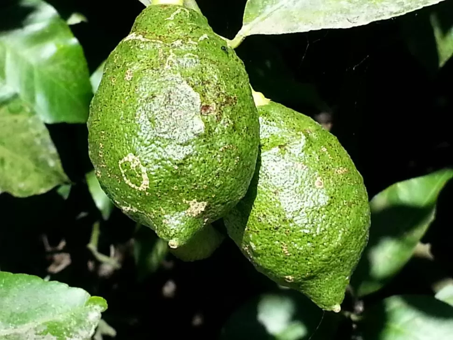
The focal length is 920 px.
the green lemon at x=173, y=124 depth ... 31cm
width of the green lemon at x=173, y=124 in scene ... 6cm
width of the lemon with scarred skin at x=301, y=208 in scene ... 5cm
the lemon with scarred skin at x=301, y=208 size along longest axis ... 8cm
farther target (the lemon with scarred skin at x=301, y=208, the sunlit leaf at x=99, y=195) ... The sunlit leaf
